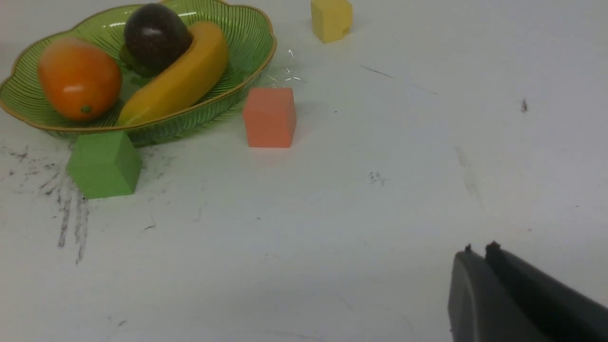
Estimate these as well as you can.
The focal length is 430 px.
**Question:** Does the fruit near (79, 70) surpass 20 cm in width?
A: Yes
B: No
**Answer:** B

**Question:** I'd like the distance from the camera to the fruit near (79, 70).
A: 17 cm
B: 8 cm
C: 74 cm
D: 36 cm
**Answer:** D

